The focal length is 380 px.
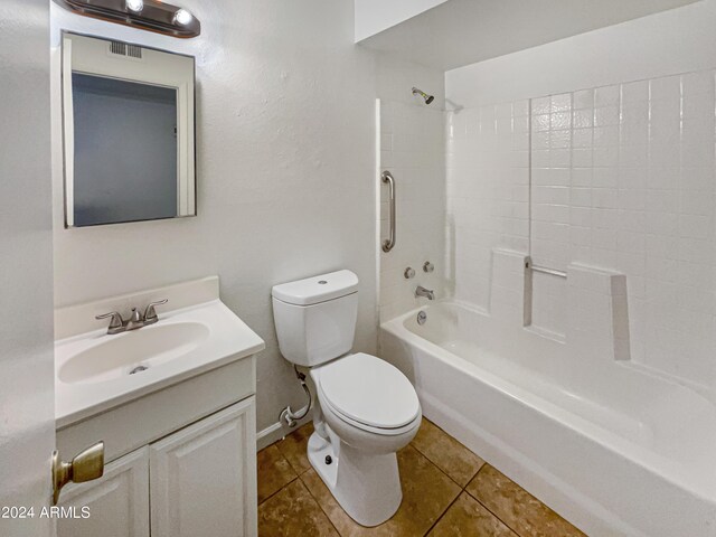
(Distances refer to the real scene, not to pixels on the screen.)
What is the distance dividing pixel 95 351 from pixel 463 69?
2.55 metres

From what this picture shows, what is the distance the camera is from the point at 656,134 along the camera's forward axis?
5.74 feet

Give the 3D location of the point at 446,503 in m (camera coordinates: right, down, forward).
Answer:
(0.39, 1.02, 1.63)

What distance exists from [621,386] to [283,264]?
6.04ft

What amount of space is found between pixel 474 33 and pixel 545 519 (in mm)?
2283

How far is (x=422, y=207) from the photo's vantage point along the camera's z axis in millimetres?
2529

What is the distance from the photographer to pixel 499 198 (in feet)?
7.87

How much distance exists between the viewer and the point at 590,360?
80.7 inches

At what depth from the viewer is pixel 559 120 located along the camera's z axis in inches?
81.1

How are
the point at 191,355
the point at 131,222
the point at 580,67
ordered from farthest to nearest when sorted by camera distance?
the point at 580,67, the point at 131,222, the point at 191,355

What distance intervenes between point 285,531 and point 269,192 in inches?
56.7

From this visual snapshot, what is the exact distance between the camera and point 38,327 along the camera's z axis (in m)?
0.46

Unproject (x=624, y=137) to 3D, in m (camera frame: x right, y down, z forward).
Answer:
(1.31, -0.65, 1.84)

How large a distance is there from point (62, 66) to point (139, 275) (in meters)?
0.73

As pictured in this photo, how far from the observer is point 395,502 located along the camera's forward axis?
5.26 feet

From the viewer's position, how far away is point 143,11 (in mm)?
1305

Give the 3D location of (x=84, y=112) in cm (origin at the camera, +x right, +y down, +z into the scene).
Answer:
(-90, -52, 124)

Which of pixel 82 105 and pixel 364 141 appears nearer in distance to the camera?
pixel 82 105

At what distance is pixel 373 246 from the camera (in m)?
2.28

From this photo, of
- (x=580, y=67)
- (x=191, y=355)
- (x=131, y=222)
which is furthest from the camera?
(x=580, y=67)

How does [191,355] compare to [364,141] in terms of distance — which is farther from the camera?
[364,141]

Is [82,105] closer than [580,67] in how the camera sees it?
Yes

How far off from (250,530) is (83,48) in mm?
1726
